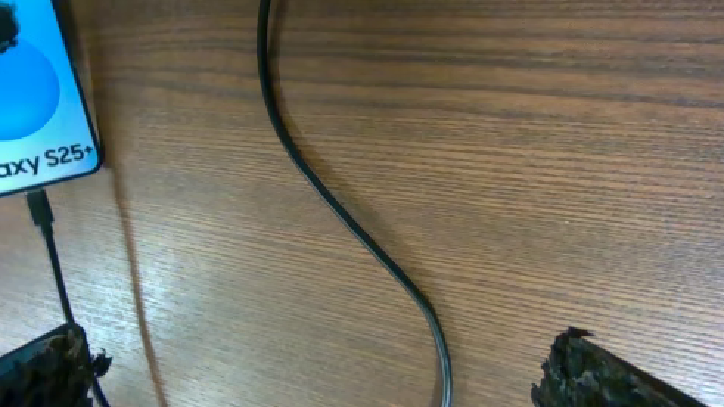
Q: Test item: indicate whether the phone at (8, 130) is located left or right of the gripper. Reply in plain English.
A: My answer: left.
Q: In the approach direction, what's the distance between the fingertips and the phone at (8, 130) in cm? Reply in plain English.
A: 16.5 centimetres in the pointing direction.
